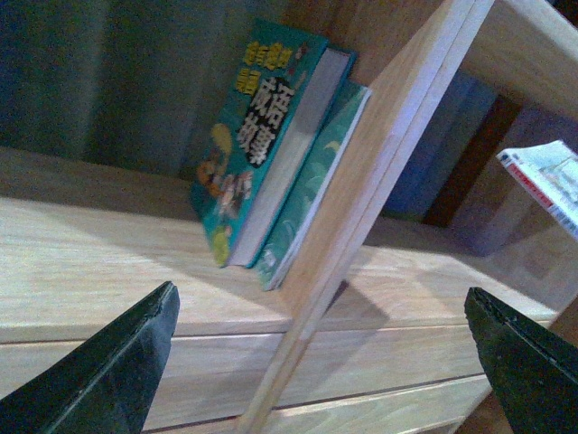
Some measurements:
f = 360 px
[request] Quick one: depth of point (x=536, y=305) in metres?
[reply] 0.673
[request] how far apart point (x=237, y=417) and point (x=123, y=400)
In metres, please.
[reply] 0.402
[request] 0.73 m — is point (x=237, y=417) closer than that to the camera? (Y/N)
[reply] Y
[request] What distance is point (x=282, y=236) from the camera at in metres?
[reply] 0.381
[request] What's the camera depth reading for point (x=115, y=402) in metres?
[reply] 0.071
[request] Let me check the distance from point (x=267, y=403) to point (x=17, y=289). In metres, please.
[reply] 0.289
